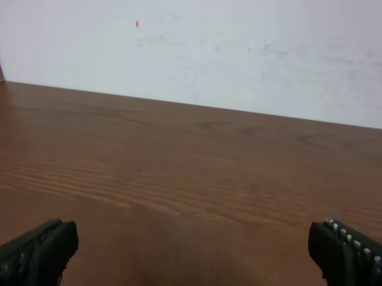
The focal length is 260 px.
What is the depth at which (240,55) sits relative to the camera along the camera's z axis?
54.8 cm

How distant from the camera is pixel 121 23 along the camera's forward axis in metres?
0.55

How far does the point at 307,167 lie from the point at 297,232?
15.2 centimetres

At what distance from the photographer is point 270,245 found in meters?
0.29

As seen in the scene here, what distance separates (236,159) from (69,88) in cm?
46.5

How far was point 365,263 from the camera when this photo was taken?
71 mm

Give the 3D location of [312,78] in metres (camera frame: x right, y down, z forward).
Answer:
(0.263, -0.139, 0.549)

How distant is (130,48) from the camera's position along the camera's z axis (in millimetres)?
576

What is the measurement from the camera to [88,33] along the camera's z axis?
574 mm

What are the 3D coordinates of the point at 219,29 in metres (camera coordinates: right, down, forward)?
(0.060, -0.233, 0.528)

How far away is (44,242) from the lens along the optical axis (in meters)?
0.08

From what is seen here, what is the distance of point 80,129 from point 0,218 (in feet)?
0.72

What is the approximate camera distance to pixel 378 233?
1.047 feet

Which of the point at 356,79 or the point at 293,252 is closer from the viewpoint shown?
the point at 293,252

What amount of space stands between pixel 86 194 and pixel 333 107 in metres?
0.53

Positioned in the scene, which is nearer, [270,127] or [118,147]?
[118,147]

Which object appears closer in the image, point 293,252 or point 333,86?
point 293,252

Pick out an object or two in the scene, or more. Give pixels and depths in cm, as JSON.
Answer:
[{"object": "white wall", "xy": [257, 55], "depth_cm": 54.2}]
